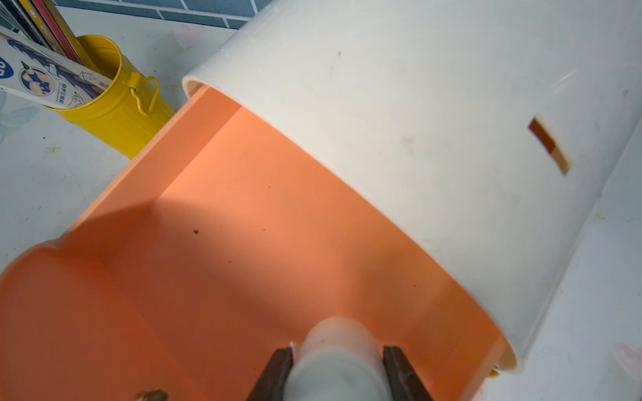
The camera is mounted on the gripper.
the spot at (575,274) distance from lens (mm) = 297
the spot at (371,129) distance from lens (mm) = 86
the spot at (253,230) distance from lens (mm) = 152
the spot at (572,293) distance from lens (mm) = 291
the spot at (526,67) distance from lens (mm) = 94
